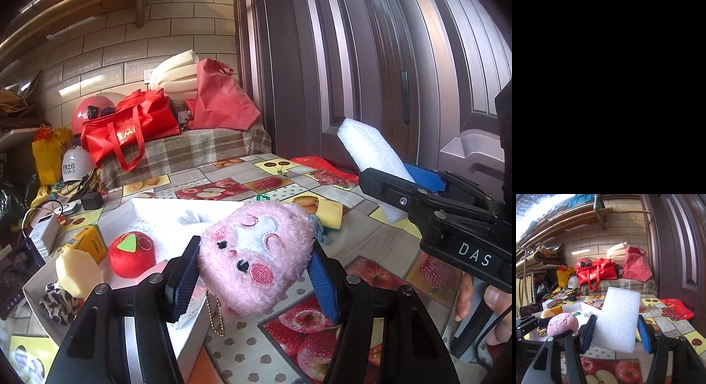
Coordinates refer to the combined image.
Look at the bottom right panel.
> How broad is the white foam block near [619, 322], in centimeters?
5.0 centimeters
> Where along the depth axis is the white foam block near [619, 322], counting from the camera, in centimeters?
10.5 centimeters
